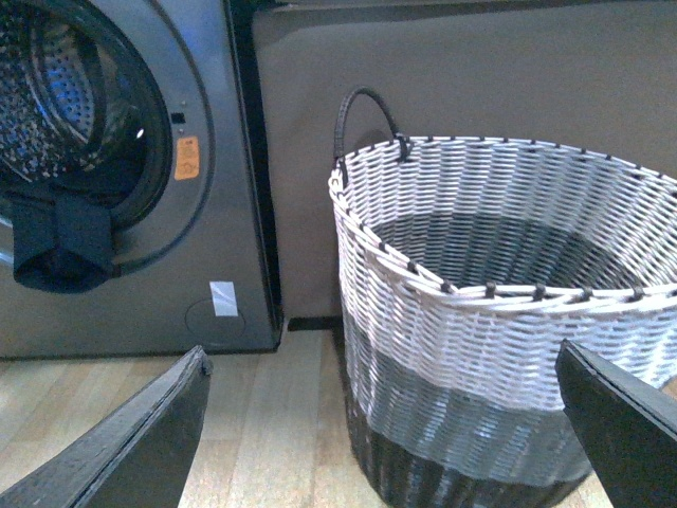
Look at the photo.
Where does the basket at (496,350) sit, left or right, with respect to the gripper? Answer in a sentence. The lateral correction needed for the basket at (496,350) is to the right.
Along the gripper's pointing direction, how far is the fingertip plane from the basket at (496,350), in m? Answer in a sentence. The basket at (496,350) lies ahead of the gripper tips, along the gripper axis, by 0.180 metres.
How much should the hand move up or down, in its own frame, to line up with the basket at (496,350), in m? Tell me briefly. Go 0.163 metres down.
